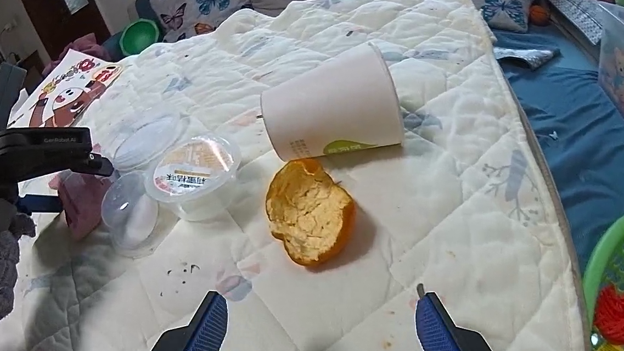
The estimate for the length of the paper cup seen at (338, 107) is 8 cm.
